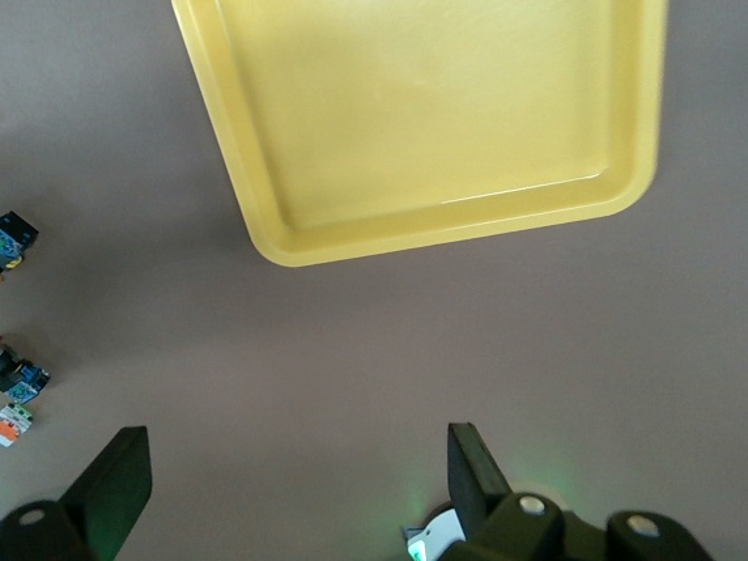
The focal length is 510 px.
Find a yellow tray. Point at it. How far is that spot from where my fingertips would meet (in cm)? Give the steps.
Where the fingertips would meet: at (299, 433), depth ≈ 16.4 cm
Yellow tray: at (412, 89), depth ≈ 40.3 cm
Forward = object depth − fingertip depth = 40.3 − 16.4 = 23.9 cm
Right of the fingertips ≈ 7.4 cm
Down from the fingertips ≈ -18.7 cm
Straight-line distance = √(forward² + right² + down²) = √(23.9² + 7.4² + (-18.7)²) = 31.2 cm
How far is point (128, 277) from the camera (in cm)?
51.4
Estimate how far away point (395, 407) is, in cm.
56.7
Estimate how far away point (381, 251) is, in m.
0.443
